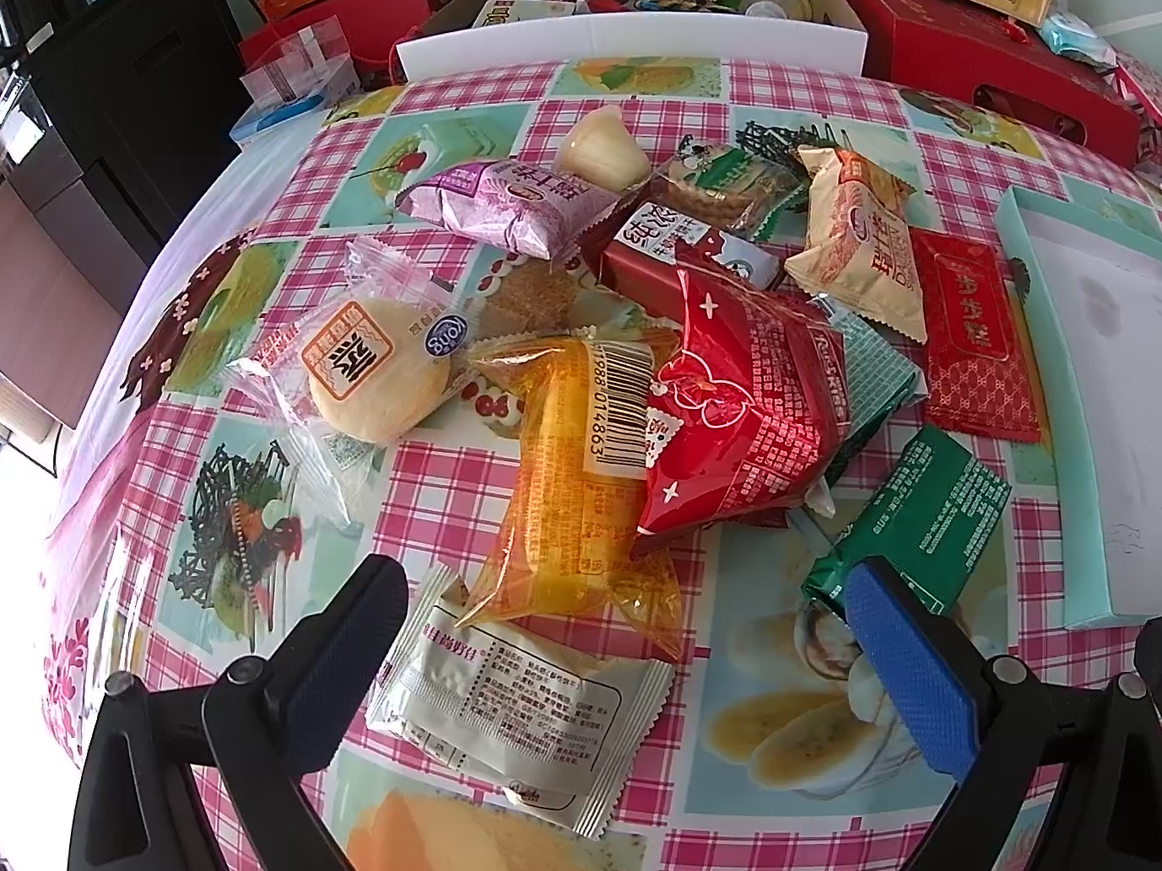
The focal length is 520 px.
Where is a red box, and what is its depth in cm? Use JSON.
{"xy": [937, 43], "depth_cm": 30.9}
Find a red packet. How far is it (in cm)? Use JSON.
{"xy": [974, 359], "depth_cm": 18.1}
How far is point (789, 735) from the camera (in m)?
0.14
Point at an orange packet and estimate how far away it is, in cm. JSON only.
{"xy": [566, 534], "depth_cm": 13.0}
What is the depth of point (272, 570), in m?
0.17
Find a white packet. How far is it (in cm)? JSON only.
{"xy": [552, 717], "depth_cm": 12.7}
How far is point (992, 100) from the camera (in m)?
0.33
